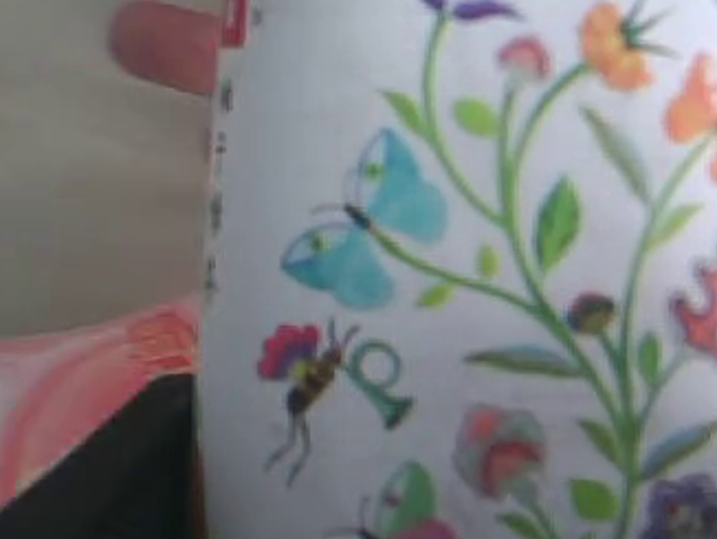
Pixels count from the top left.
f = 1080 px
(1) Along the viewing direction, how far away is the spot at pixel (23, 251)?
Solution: approx. 27.0 cm
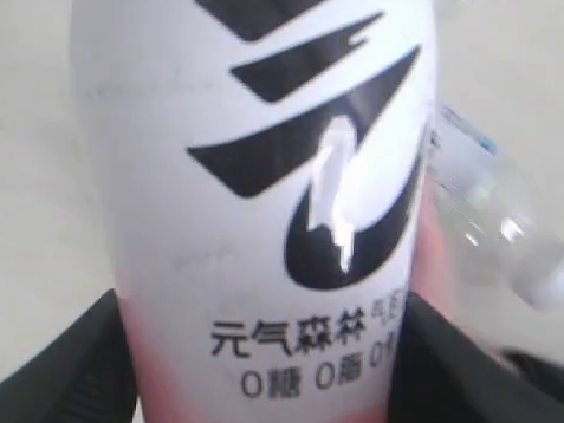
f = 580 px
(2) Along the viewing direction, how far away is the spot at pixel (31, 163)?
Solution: approx. 31.9 cm
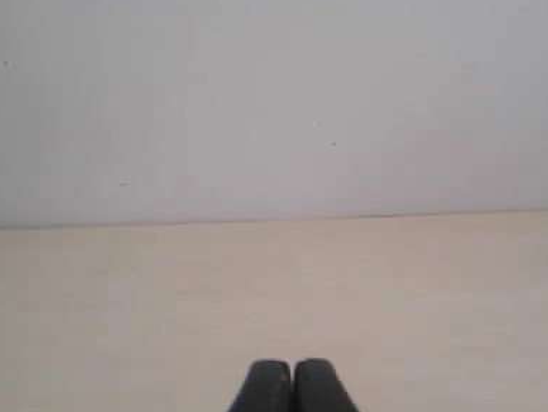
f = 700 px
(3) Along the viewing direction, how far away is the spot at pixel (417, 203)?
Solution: approx. 73.0 cm
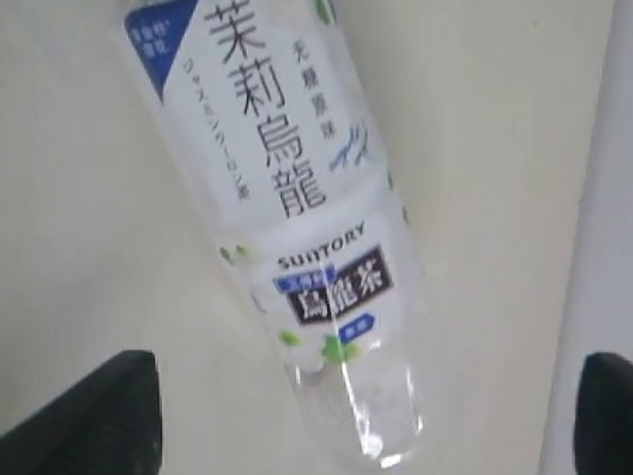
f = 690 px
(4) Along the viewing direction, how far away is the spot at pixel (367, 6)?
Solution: approx. 26.8 cm
